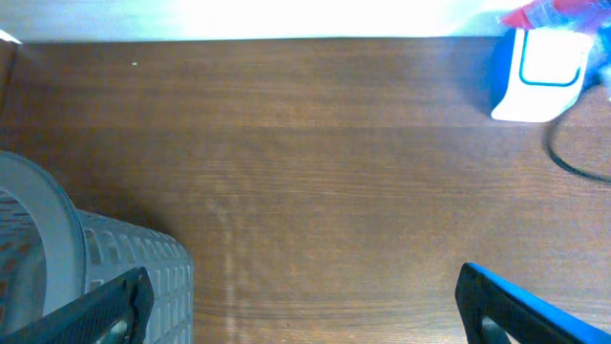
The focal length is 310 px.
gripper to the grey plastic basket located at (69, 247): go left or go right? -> With respect to the fingers, the grey plastic basket located at (69, 247) is located on the left.
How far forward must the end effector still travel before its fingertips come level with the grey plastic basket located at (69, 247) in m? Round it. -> Along where the gripper points, the separation between its tips and the grey plastic basket located at (69, 247) is 0.06 m.
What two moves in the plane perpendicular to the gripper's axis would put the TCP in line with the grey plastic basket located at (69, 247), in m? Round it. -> The alignment correction needed for the grey plastic basket located at (69, 247) in the tool frame is 0.13 m left and 0.04 m down.
